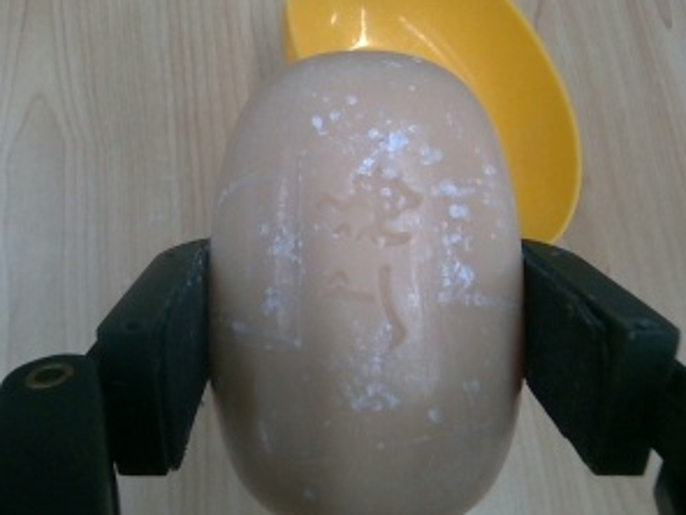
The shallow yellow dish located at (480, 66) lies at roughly 0.184 m from the camera.
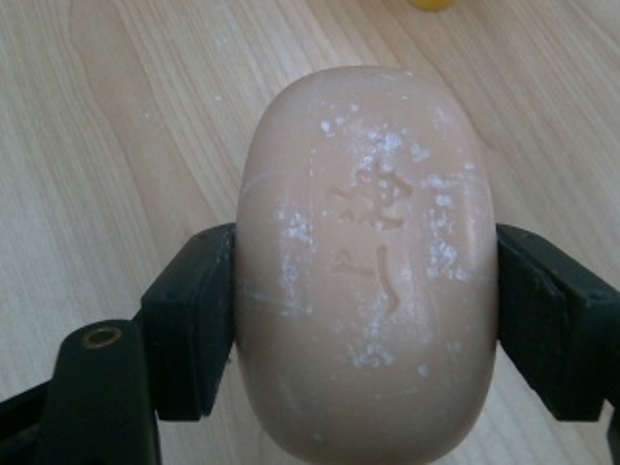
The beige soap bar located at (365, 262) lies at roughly 0.072 m from the camera.
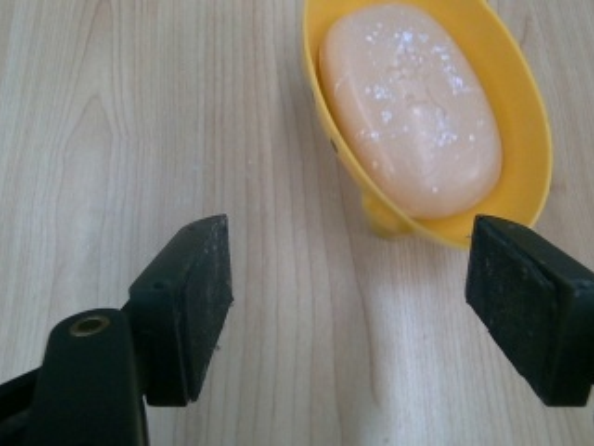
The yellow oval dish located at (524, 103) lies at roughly 0.146 m from the camera.
